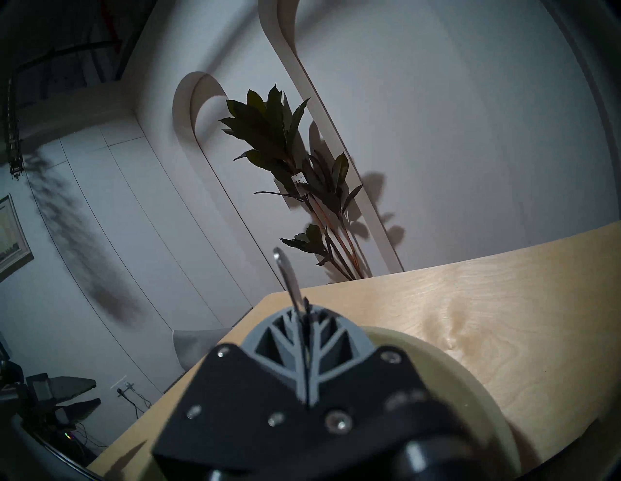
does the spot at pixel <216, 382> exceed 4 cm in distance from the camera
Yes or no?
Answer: Yes
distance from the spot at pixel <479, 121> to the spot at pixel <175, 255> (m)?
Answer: Straight line: 2.548 m.
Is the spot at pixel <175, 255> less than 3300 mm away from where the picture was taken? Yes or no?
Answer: Yes
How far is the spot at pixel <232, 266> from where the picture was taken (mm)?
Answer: Approximately 2504 mm.
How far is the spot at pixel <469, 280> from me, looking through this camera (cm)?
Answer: It's 27.8 cm away.
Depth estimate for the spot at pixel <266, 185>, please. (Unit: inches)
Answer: 77.4 in, roughly.
